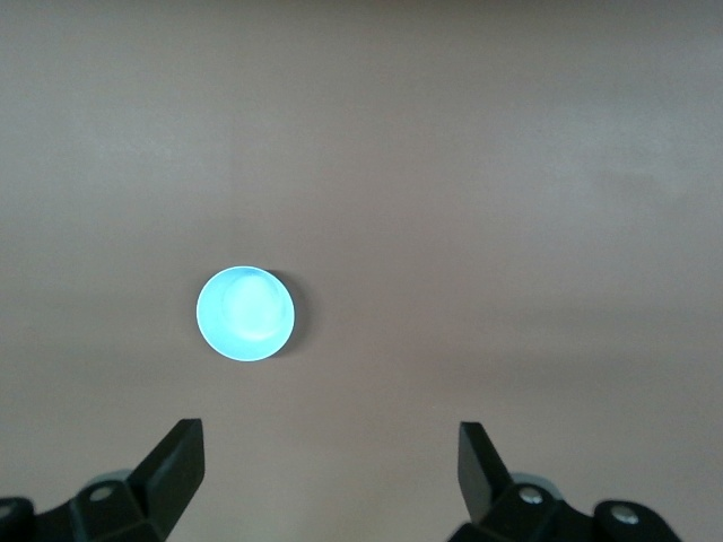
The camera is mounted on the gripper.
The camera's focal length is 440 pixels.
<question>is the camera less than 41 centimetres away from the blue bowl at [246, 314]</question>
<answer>No</answer>
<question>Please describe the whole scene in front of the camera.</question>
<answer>A plain, greyish-beige surface fills most of the view, with a single round, light blue item that looks like a small bowl or cup sitting left of centre. Two black gripper fingers with metal screws reach in from the bottom corners, spread apart. The rest of the surface is empty apart from soft shadows and patches of light.</answer>
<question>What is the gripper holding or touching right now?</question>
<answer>Nothing</answer>
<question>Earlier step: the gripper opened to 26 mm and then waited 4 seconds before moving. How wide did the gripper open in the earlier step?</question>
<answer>26 mm</answer>
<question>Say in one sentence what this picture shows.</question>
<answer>A small, round, light blue container sits on a plain greyish-beige surface, with the two open black fingers of a gripper at the bottom of the view.</answer>
